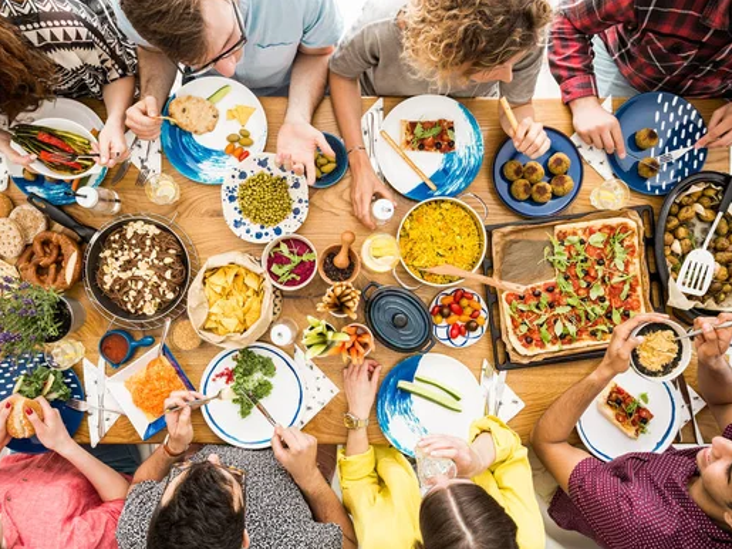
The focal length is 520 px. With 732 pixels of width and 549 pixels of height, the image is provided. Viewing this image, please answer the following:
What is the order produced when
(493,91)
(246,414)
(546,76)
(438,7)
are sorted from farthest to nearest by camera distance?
(546,76) > (493,91) > (246,414) > (438,7)

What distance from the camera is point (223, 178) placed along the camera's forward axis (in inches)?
80.2

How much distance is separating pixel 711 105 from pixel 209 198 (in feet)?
6.88

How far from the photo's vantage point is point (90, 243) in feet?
6.17

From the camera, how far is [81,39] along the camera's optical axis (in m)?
1.86

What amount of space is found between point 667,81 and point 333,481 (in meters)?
2.48

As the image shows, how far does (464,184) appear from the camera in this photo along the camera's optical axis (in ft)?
6.85

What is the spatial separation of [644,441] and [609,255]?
760mm

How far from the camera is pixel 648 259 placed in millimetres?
2145

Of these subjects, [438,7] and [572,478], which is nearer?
[438,7]

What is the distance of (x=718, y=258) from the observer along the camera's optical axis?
6.88 feet

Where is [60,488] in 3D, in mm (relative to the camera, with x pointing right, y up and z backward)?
(-1267, -886, -2078)

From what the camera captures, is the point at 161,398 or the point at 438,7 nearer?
the point at 438,7

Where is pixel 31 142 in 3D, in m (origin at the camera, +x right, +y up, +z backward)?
(-1.26, 0.50, -1.90)

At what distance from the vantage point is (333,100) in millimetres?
2106

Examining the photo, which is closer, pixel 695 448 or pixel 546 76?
pixel 695 448

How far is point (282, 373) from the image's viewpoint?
201 centimetres

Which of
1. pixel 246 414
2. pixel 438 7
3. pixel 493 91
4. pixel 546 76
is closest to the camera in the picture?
pixel 438 7

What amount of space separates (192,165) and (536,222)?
1.40 metres

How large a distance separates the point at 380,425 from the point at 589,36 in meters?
1.87

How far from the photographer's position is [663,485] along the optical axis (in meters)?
1.98

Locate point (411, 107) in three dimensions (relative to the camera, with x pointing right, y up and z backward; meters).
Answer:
(0.18, 0.68, -2.11)

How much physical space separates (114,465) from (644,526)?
2.31 metres
